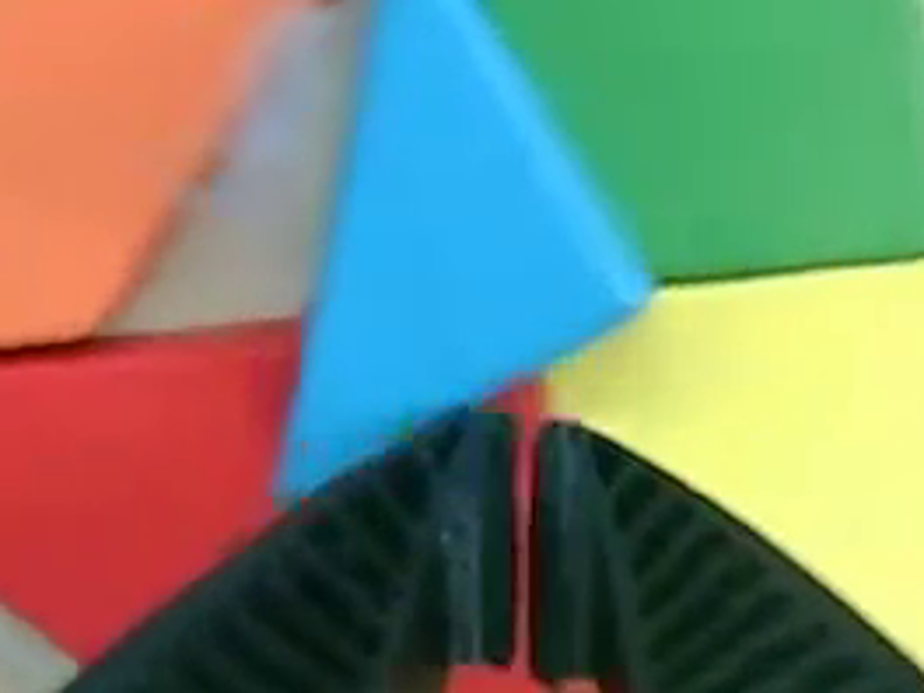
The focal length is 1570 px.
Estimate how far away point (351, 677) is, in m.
0.09
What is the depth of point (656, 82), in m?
0.12
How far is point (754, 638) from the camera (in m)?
0.10
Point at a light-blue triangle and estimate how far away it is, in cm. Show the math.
Pixel: (477, 257)
Edge pixels: (339, 197), (638, 256)
Size in pixels = √((638 - 339)² + (256 - 197)²) = 305 px
Physical size ≈ 2.4 cm
Depth = focal length · physical size / size in pixels = 1570 · 2.4 / 305 = 12.4 cm
